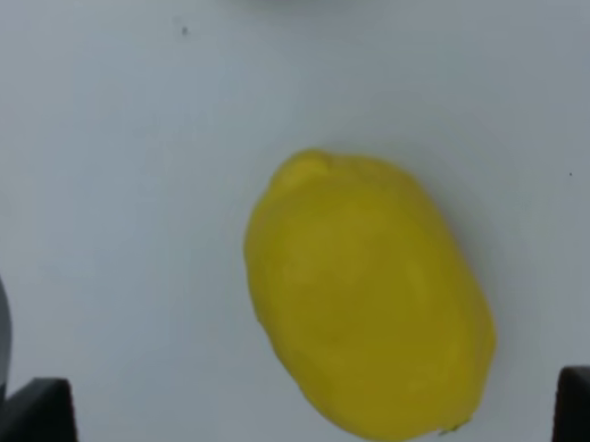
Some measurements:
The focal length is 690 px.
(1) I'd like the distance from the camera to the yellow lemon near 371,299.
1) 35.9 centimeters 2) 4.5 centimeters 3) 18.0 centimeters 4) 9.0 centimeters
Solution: 3
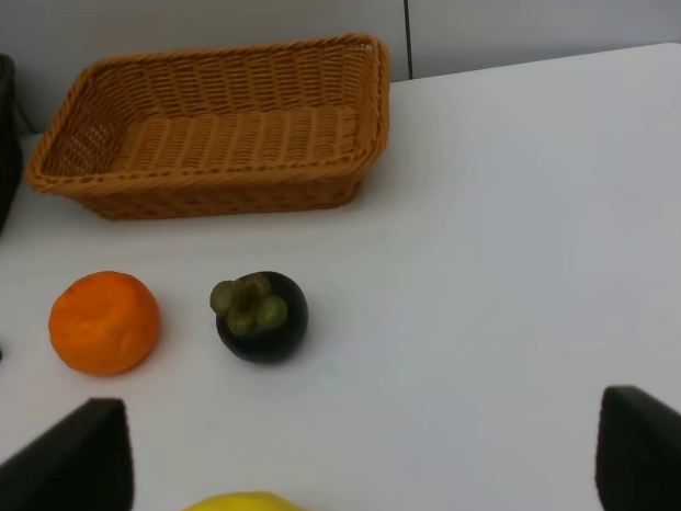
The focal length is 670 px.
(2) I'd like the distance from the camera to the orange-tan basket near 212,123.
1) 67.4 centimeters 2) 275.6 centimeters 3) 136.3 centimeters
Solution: 1
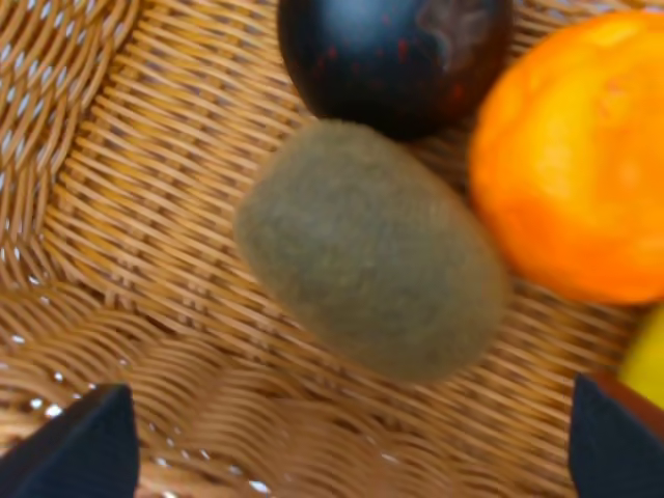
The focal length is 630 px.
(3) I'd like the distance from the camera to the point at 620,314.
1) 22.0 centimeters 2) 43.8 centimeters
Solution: 1
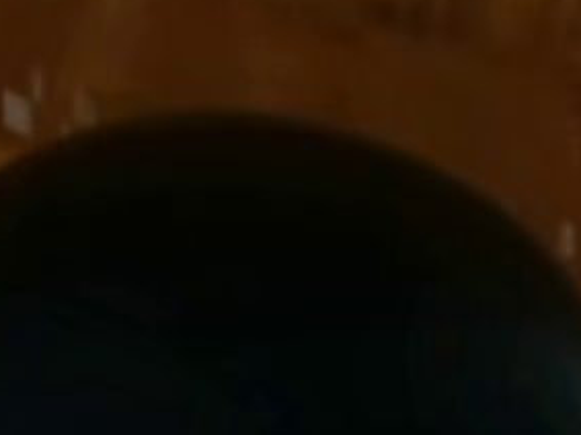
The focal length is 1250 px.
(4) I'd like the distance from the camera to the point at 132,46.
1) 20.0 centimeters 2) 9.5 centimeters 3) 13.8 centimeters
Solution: 1
